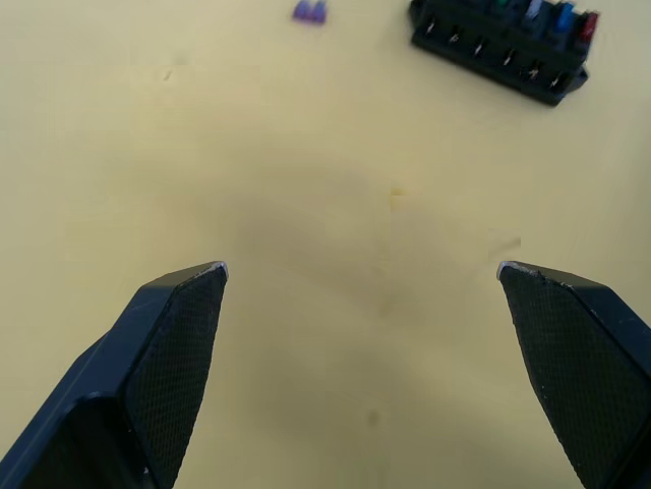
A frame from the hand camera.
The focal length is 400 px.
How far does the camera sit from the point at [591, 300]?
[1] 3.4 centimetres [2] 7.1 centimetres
2
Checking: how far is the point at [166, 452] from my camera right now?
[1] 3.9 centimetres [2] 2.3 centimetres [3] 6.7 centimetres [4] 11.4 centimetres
3
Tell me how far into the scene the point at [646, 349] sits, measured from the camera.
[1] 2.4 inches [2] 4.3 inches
1
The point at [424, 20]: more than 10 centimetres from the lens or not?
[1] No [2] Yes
2
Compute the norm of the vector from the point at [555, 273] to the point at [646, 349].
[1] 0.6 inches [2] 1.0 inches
2
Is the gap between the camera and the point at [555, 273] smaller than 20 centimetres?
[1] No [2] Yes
2
